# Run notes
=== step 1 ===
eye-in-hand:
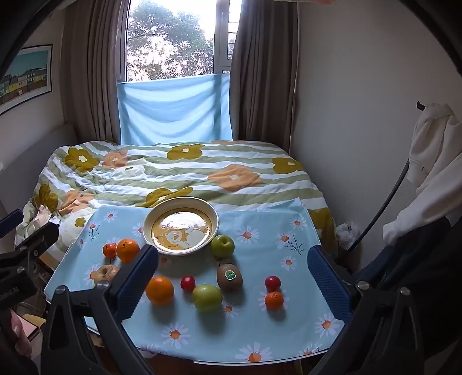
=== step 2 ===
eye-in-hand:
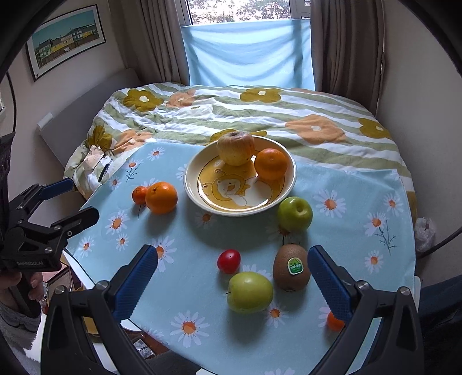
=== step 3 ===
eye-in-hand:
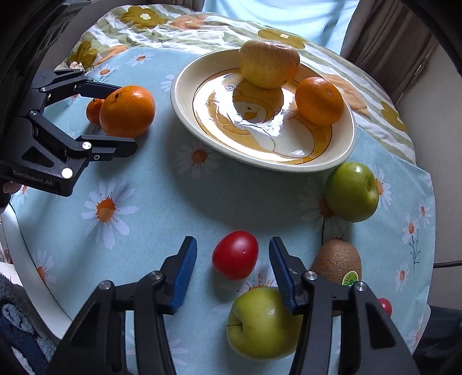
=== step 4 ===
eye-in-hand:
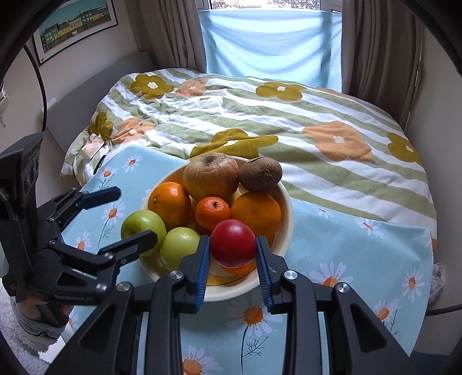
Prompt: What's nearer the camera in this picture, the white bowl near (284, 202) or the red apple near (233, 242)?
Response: the red apple

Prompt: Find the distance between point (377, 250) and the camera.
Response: I'd estimate 175 millimetres.

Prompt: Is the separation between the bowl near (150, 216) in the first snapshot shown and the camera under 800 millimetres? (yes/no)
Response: yes

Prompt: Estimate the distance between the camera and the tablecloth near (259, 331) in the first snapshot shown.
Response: 250 millimetres or so.

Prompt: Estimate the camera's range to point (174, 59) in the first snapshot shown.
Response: I'd estimate 1182 millimetres.

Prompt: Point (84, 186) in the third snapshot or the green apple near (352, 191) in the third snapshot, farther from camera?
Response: Point (84, 186) in the third snapshot is further.

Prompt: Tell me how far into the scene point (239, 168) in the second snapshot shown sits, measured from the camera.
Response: About 342 millimetres from the camera.

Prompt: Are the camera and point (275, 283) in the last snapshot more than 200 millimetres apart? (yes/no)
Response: no

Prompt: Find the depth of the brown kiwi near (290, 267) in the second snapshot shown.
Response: It's about 189 millimetres away.

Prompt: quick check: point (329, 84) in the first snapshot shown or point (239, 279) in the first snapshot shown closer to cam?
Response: Point (239, 279) in the first snapshot shown.

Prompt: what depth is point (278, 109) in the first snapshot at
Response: That's 1395 millimetres.

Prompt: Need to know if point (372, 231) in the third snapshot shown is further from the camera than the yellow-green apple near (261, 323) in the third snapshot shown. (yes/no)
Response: yes

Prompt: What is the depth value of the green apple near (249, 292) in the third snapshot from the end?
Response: 168 millimetres.

